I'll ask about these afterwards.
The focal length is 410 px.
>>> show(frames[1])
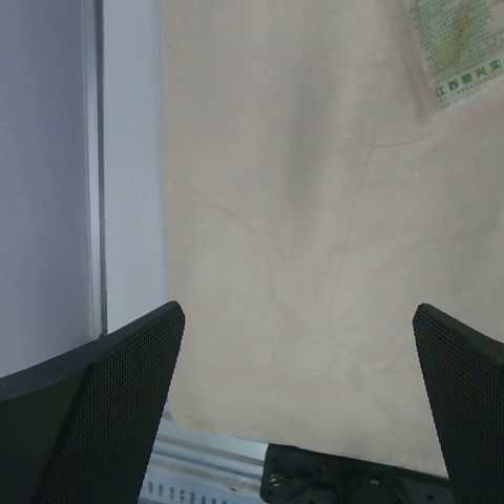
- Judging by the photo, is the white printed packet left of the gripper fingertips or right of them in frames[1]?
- Right
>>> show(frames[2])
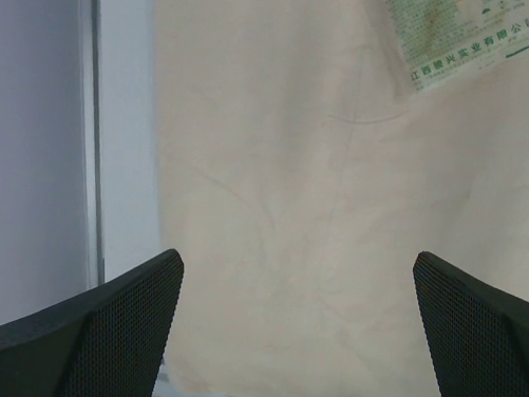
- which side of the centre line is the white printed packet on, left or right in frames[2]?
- Right
